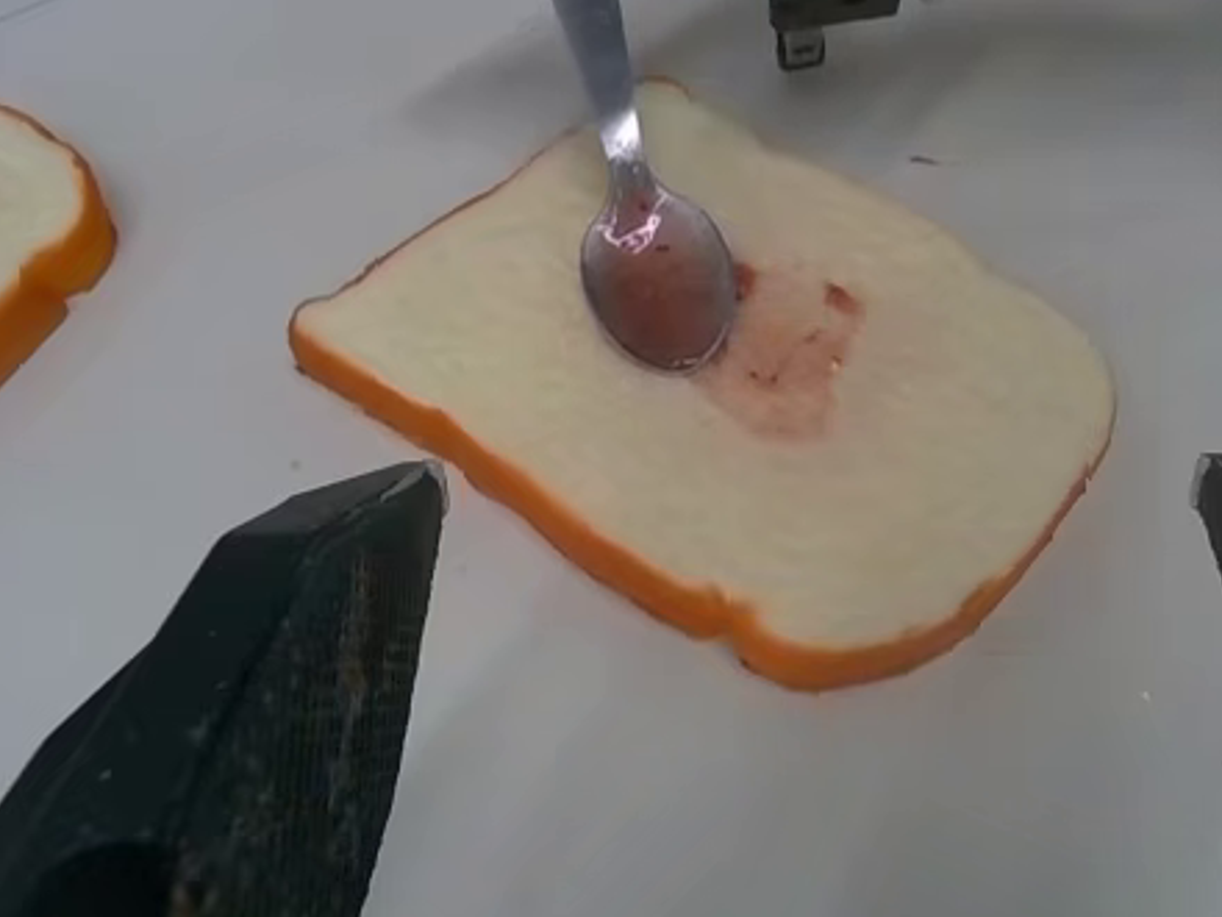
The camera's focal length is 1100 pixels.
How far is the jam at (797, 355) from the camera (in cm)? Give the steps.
Physical span ~ 2.4 cm
Endpoints: (735, 331), (841, 373)
Apparent span = sqrt((841 - 735)**2 + (373 - 331)**2) = 114 px
Distance from the camera = focal length * physical span / apparent span = 1100 * 2.4 / 114 = 23.2 cm
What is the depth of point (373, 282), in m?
0.240
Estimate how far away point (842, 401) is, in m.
0.221
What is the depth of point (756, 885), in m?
0.167
